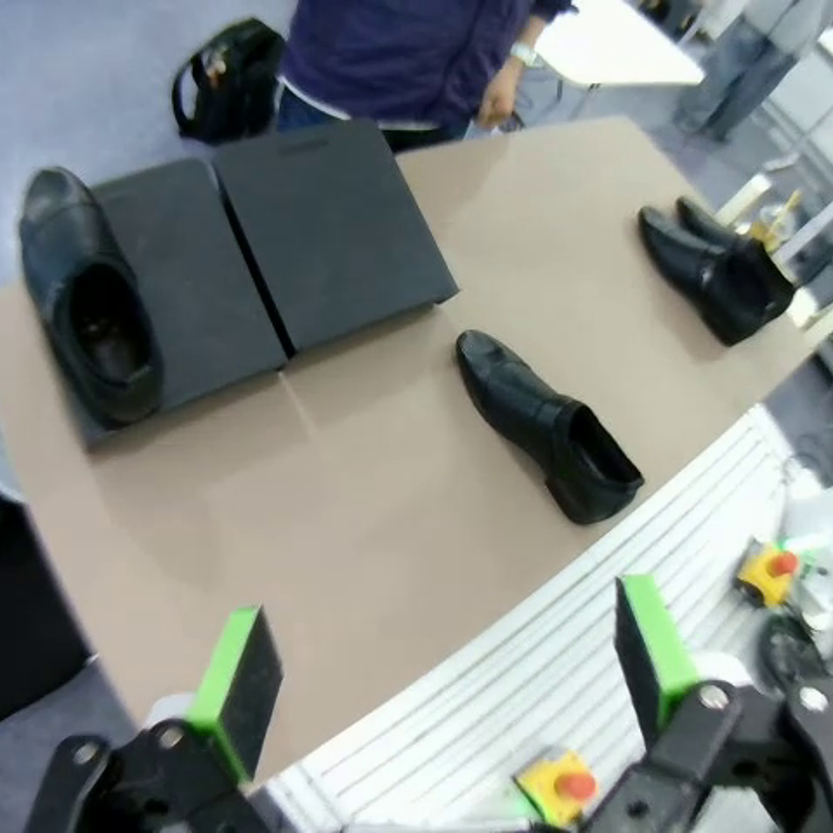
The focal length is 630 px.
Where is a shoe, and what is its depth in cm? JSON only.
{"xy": [592, 478], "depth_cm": 64.5}
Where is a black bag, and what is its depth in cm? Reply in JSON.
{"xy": [233, 68], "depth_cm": 164.8}
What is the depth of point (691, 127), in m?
3.123
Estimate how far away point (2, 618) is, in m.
0.856
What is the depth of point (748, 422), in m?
1.088
